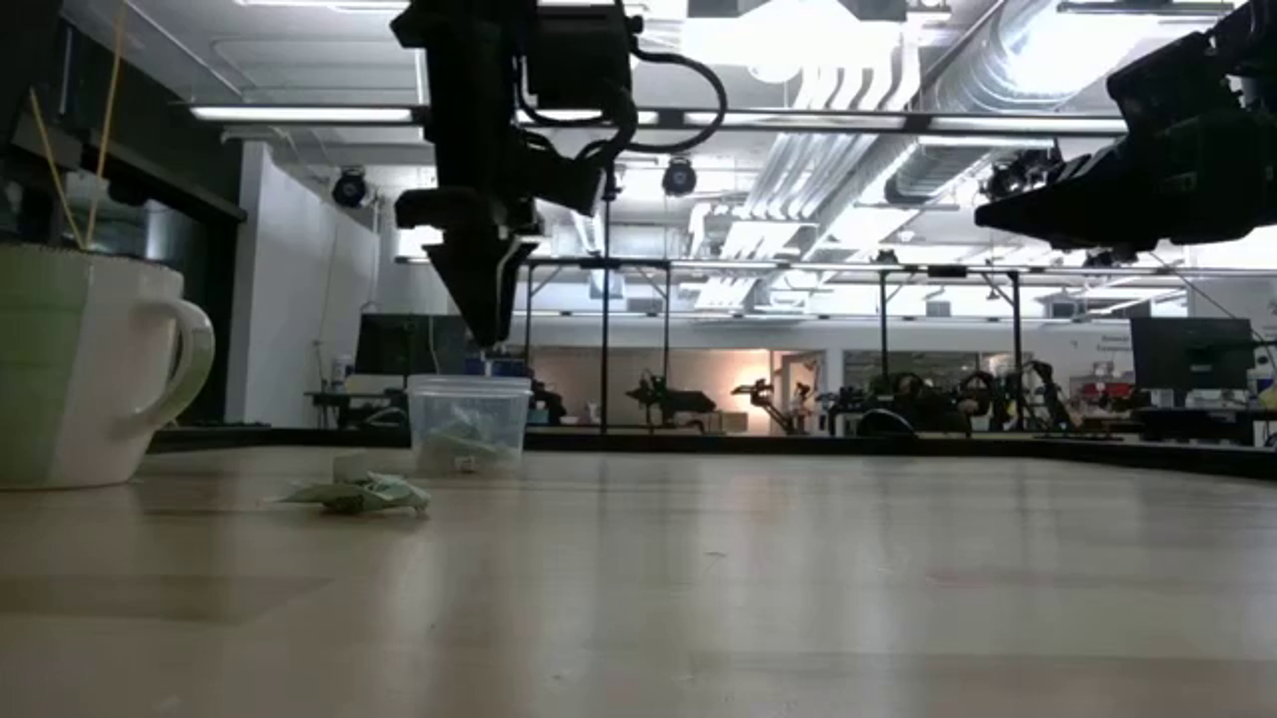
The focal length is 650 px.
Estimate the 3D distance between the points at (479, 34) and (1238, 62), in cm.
42.4
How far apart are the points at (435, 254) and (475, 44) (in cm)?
13.3
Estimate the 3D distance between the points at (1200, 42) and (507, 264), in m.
0.43
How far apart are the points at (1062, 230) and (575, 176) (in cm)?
30.2
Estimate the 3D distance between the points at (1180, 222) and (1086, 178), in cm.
5.6
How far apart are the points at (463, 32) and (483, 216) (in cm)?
13.4
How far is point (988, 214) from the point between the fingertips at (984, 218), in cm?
0.5
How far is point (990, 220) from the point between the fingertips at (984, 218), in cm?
0.6
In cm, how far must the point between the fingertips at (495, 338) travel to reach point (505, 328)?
2.1
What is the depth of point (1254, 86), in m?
0.39
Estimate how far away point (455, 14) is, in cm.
40.6
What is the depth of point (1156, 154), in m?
0.39
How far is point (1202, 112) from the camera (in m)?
0.36
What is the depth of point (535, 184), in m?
0.42
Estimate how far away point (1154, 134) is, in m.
0.40
